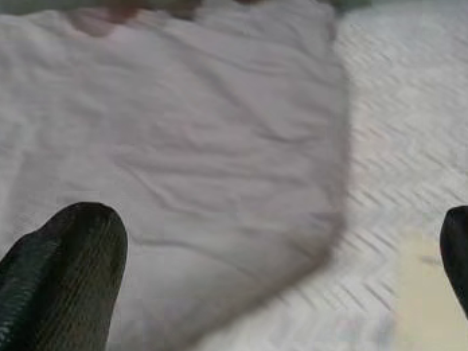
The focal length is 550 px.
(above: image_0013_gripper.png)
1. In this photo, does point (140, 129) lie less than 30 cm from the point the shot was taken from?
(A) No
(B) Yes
A
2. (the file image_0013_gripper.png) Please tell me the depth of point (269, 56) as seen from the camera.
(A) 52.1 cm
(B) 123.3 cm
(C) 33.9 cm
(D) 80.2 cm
D
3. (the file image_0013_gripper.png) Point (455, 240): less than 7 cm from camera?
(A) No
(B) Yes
A
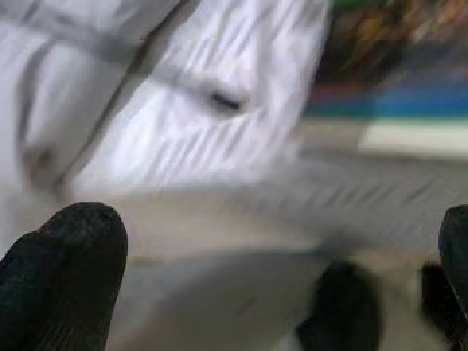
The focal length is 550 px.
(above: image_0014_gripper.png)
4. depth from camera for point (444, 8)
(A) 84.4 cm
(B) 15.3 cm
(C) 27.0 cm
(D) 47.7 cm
C
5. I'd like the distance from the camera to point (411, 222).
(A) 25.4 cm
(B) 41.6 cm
B
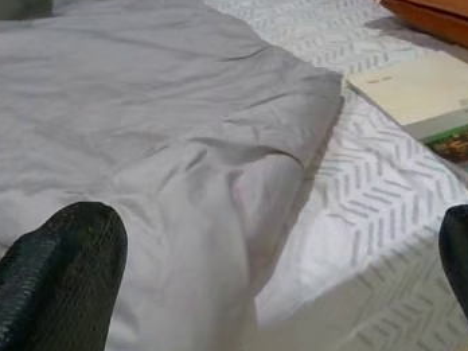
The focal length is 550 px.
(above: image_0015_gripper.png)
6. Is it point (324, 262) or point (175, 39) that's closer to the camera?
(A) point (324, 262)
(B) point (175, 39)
A
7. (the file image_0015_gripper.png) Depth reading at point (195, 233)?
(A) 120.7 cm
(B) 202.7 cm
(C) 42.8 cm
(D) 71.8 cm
C
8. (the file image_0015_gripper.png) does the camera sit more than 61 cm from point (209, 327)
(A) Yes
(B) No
B
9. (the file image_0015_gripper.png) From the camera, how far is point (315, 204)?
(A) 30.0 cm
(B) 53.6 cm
B
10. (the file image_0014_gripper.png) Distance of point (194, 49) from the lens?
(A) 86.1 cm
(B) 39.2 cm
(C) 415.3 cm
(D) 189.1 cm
B
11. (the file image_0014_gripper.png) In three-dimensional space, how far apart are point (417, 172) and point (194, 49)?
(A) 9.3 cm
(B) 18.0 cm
B
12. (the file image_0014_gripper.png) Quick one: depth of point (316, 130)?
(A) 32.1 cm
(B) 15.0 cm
A
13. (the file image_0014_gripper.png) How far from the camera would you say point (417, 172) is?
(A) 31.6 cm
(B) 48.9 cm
A
